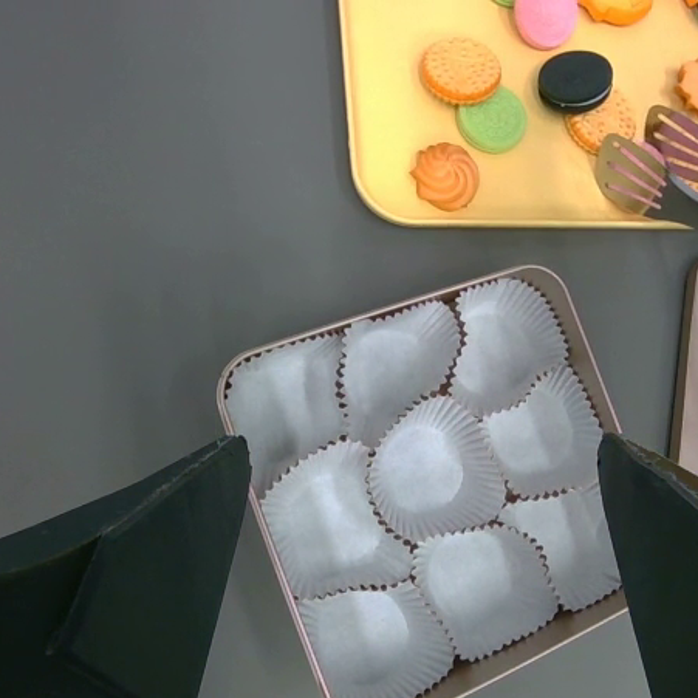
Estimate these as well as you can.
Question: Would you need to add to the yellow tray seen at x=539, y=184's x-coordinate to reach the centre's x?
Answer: No

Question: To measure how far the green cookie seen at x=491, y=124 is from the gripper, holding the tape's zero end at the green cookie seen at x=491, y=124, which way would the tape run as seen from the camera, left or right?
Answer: Left

